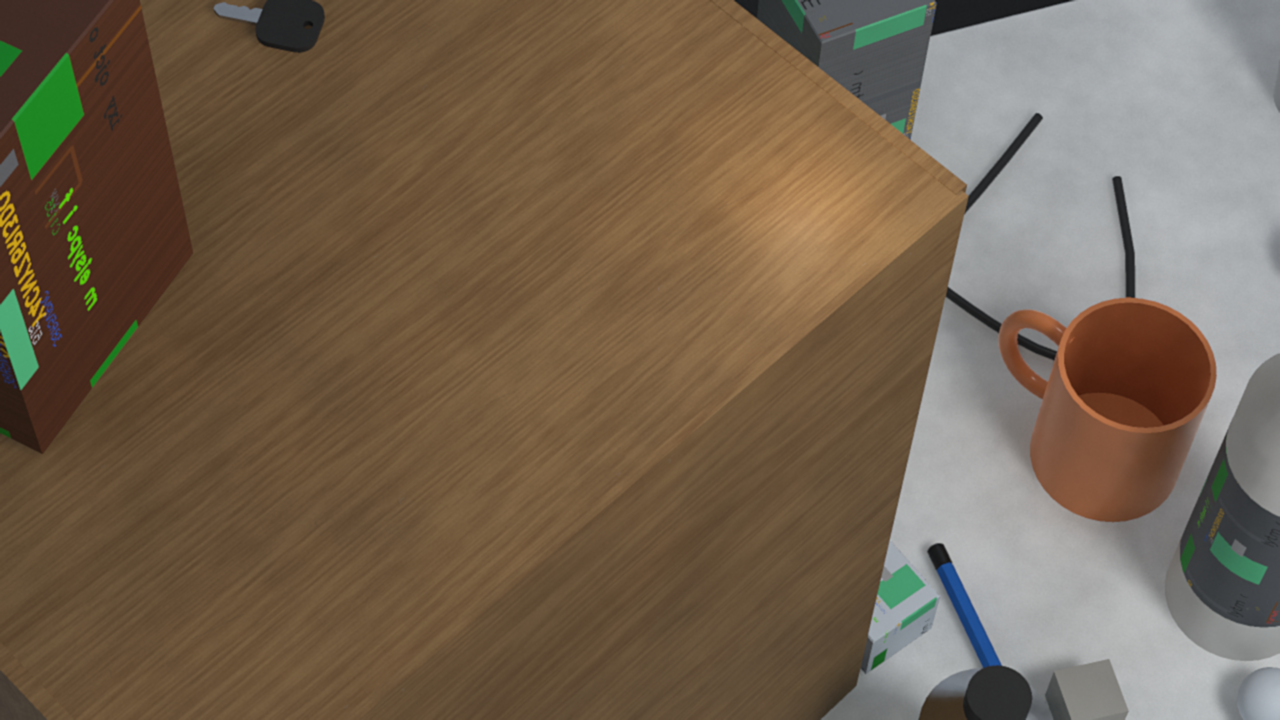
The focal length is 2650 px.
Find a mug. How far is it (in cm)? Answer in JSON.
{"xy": [1124, 385], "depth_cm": 143.4}
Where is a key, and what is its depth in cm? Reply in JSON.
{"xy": [280, 22], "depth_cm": 101.3}
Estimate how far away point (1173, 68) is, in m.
1.568
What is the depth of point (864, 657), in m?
1.345
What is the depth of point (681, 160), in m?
0.988
